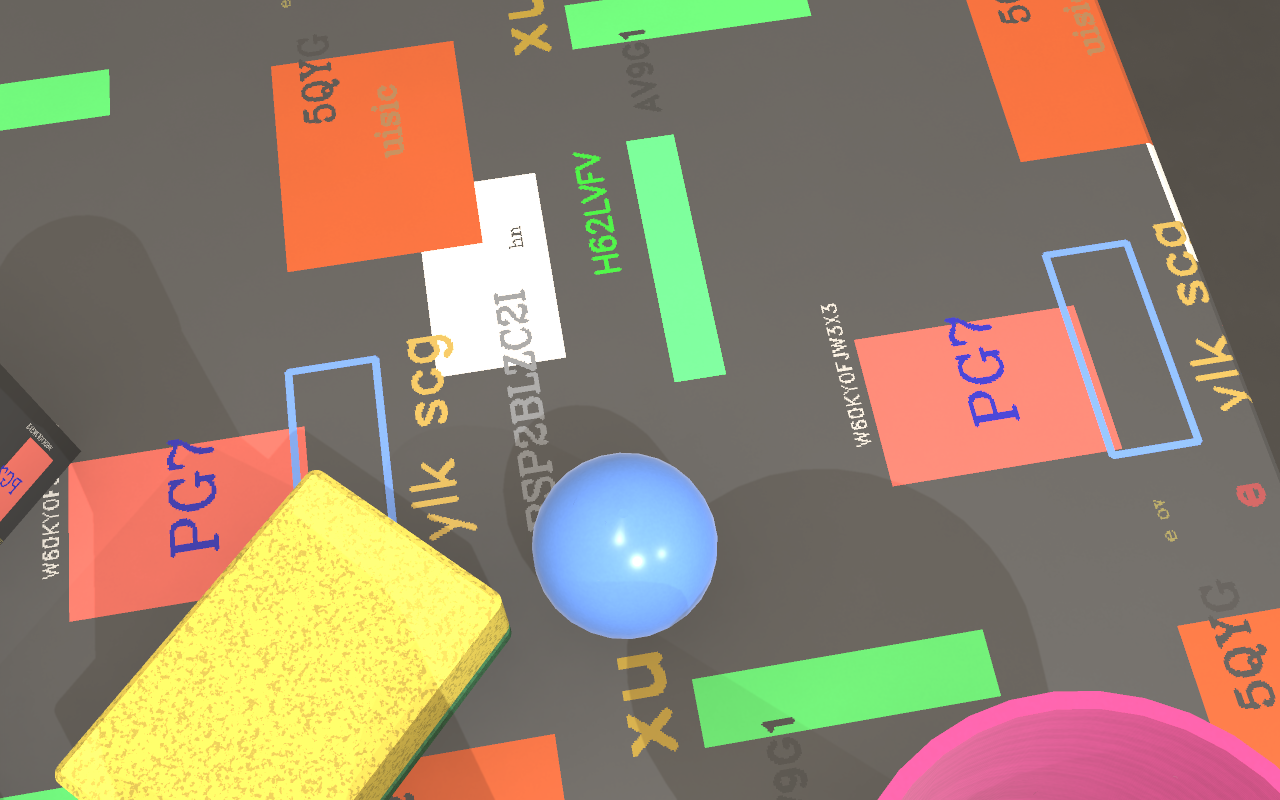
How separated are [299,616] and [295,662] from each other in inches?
0.41

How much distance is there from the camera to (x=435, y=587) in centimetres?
32.1

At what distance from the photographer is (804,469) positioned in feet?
1.194

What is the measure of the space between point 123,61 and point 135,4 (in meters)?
0.021

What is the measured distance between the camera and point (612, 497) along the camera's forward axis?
316mm

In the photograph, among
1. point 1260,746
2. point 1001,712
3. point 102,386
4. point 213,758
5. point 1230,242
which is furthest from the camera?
point 1230,242

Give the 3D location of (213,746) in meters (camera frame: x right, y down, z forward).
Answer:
(-0.091, 0.074, 0.307)

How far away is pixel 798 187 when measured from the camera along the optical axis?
39.9 centimetres

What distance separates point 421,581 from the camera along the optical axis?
12.68 inches

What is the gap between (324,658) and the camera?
1.033 ft

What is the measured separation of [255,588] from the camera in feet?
1.055

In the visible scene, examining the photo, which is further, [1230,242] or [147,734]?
[1230,242]

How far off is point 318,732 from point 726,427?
0.127 meters

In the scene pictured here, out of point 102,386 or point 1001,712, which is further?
point 102,386

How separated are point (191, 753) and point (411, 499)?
84 mm

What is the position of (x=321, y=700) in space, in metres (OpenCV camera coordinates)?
(-0.069, 0.065, 0.311)

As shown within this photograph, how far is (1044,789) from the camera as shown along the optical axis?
27.5cm

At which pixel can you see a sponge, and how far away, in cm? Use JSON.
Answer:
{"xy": [300, 667], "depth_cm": 31.4}
